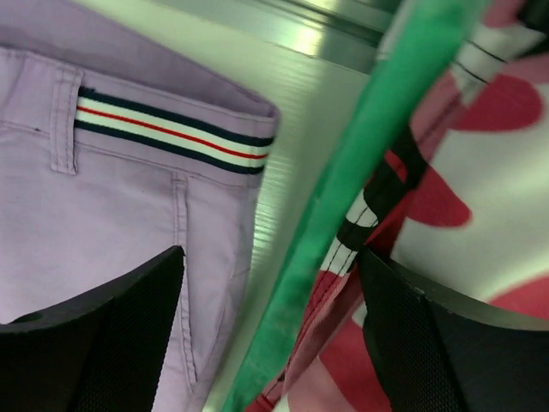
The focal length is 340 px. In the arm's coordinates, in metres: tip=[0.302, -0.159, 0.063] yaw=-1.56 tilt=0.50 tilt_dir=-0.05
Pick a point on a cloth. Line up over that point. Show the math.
Cloth: pixel (134, 150)
Going straight down, the gripper lands at: (266, 210)
Gap right in the image ≈ -0.068 m
Gap up in the image ≈ 0.038 m
Image right, in the arm's axes = (cos(yaw), sin(yaw)) = (cos(-1.56), sin(-1.56)) = (0.011, -1.000)
Image up, in the arm's axes = (-sin(yaw), cos(yaw)) = (1.000, 0.011)
Move = gap right × image right + gap up × image up = -0.068 × (0.011, -1.000) + 0.038 × (1.000, 0.011) = (0.037, 0.068) m
Target = tip + move = (0.302, -0.159) + (0.037, 0.068) = (0.339, -0.091) m
Distance to move = √(0.037² + 0.068²) = 0.077 m
Lined up before the move (within 0.02 m)? 0.077 ≥ 0.02, so no
